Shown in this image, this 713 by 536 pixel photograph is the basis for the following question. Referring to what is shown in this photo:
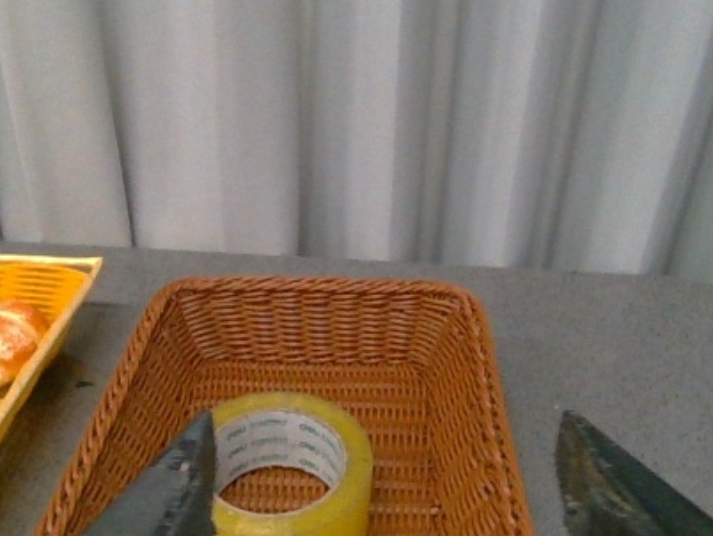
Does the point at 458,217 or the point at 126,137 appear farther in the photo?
the point at 458,217

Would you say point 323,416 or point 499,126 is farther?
point 499,126

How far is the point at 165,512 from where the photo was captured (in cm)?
7.7

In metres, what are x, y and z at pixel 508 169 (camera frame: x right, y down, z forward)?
(0.143, -0.093, 0.679)

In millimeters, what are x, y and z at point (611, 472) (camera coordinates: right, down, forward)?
(30, 24, 85)

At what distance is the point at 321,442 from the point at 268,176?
12.96 inches

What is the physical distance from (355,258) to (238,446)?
0.337 metres

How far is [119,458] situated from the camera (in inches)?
15.97

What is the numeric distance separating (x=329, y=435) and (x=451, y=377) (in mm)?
117

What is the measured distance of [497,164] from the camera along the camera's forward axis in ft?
2.239

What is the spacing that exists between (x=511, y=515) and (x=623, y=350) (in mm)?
288

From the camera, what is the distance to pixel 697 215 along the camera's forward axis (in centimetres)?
72.0

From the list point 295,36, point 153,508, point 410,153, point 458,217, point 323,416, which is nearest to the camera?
point 153,508

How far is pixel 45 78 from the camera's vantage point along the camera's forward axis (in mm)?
612

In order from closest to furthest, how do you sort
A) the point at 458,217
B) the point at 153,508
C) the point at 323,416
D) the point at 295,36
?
1. the point at 153,508
2. the point at 323,416
3. the point at 295,36
4. the point at 458,217

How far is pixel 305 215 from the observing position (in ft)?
2.389

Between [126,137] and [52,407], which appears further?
[126,137]

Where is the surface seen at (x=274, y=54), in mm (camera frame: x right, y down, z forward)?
(-73, -188, 620)

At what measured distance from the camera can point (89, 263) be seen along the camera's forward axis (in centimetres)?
56.8

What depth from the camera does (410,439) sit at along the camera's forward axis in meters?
0.481

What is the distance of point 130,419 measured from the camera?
1.404 feet

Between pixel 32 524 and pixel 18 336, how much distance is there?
140mm

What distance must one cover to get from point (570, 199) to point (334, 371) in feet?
1.102
